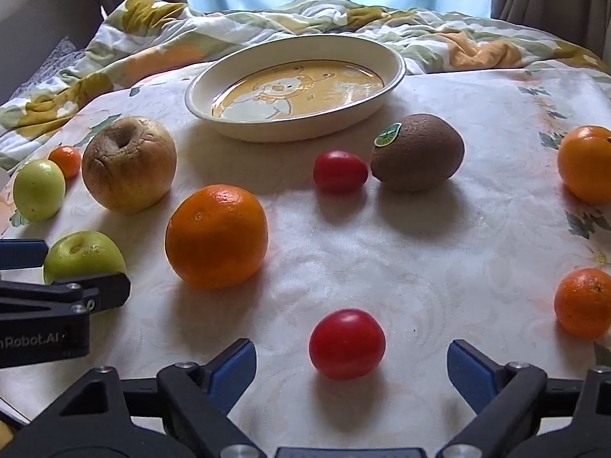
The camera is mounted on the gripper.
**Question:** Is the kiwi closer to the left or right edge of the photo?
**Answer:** right

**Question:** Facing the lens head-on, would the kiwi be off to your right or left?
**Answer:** left

